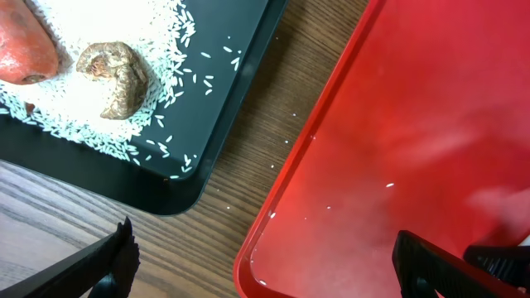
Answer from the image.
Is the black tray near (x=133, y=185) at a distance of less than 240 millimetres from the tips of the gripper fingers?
Yes.

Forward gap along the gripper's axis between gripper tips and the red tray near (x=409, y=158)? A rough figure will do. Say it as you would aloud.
One hundred twenty-eight millimetres.

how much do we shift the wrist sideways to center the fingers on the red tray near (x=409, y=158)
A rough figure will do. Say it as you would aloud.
One hundred twenty-two millimetres right.

